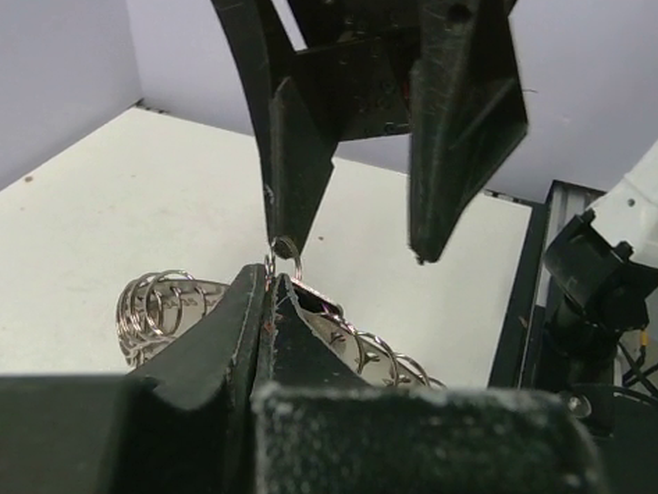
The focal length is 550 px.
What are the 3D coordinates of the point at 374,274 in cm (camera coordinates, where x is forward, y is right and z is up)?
(66.4, 5.4, -3.2)

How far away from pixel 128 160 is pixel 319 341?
2.685ft

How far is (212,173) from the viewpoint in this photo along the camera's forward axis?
0.818m

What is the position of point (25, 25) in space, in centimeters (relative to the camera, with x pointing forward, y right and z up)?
(73.0, -43.4, 31.7)

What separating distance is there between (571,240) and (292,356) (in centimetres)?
48.1

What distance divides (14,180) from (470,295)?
0.677 meters

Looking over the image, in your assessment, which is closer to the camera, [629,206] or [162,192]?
[629,206]

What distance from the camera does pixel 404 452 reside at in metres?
0.033

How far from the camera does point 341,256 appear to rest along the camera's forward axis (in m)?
0.685

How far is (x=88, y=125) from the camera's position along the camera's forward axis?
2.983ft

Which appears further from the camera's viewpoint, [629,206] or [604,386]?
[604,386]

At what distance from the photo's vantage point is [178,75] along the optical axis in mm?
958

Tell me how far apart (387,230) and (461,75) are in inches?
21.98

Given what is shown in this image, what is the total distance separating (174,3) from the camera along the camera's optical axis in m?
0.871

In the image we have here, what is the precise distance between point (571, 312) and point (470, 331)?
103mm

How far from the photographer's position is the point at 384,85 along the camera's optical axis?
0.712 ft

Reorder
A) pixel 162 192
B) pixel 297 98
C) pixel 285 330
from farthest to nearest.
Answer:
pixel 162 192 → pixel 297 98 → pixel 285 330

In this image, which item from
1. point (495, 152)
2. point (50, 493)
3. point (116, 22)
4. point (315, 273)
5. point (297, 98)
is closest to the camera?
point (50, 493)

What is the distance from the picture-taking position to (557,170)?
804mm

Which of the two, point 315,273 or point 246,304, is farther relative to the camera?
point 315,273

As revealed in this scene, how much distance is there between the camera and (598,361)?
566mm

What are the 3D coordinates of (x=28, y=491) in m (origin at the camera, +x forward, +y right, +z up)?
(0.030, -0.017, -0.014)

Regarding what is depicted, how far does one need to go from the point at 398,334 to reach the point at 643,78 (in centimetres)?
44.6
